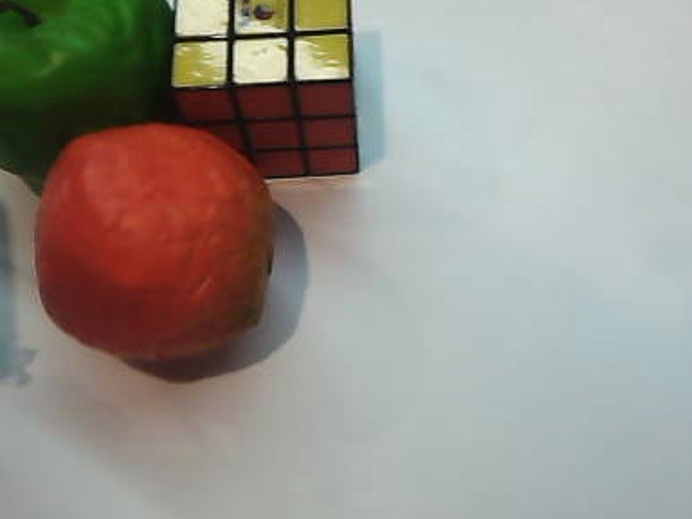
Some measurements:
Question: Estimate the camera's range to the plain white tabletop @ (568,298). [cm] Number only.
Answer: 27.8

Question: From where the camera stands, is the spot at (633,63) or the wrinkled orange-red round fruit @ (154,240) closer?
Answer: wrinkled orange-red round fruit @ (154,240)

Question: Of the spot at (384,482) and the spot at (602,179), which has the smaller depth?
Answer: spot at (384,482)

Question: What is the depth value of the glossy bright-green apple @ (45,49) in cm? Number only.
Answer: 24.2

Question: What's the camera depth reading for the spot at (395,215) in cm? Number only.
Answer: 29.3

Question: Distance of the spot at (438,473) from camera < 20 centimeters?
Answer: no

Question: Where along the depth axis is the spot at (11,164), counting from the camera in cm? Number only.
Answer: 26.7

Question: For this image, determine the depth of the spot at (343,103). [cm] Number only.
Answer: 25.9

